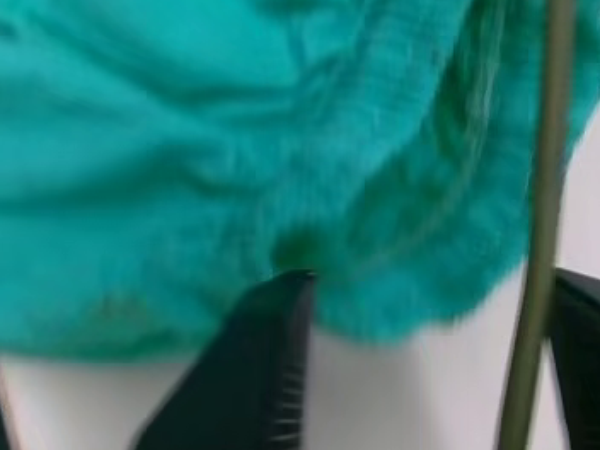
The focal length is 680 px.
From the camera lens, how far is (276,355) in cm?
7.2

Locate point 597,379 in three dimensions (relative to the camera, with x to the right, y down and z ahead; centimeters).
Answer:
(3.4, 1.8, 7.4)

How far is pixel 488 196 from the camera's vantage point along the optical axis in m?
0.126

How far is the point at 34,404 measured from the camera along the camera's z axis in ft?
0.421

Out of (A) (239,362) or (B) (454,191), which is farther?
(B) (454,191)

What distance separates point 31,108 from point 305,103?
52 millimetres

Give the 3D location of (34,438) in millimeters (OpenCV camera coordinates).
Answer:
(-49, 40, 128)

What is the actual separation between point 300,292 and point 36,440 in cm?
7.2

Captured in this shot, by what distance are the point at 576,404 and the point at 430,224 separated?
0.177 ft

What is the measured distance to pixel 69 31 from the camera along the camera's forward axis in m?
0.136

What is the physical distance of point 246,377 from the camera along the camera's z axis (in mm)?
69

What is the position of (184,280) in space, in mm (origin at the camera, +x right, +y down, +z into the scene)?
(-19, 9, 115)

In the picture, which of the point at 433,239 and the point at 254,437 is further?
the point at 433,239

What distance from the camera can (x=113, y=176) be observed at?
0.394 ft

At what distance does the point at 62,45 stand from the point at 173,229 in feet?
0.151

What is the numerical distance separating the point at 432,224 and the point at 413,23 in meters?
0.038

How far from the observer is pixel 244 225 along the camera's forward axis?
11.8 centimetres

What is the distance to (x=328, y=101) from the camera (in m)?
0.126

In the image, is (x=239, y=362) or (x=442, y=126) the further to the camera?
(x=442, y=126)

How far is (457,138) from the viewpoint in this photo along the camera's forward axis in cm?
12.8
